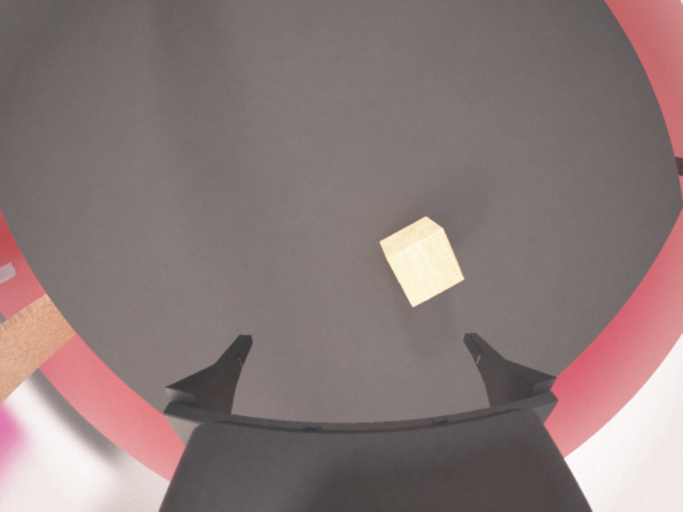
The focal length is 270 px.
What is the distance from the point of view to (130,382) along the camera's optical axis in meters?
0.291

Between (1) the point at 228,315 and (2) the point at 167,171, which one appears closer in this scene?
(2) the point at 167,171

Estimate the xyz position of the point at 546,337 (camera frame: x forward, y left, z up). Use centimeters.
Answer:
(24.6, -24.3, -9.7)

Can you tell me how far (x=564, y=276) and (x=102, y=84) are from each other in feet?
1.733

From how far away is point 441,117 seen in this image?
0.589 feet

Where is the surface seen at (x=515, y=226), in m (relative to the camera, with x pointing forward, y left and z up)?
(0.206, -0.155, 0.026)

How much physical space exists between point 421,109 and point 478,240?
0.118 m

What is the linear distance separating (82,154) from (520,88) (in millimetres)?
439

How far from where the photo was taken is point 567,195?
193 millimetres

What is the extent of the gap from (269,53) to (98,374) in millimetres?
2748

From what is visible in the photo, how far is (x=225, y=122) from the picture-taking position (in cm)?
18.3

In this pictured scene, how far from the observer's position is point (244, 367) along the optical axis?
26.1 cm

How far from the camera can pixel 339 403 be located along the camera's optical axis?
0.276 metres

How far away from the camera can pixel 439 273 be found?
0.578 feet

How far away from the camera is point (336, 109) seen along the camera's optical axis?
18.0 cm

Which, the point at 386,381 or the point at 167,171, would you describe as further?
the point at 386,381

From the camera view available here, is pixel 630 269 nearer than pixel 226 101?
No
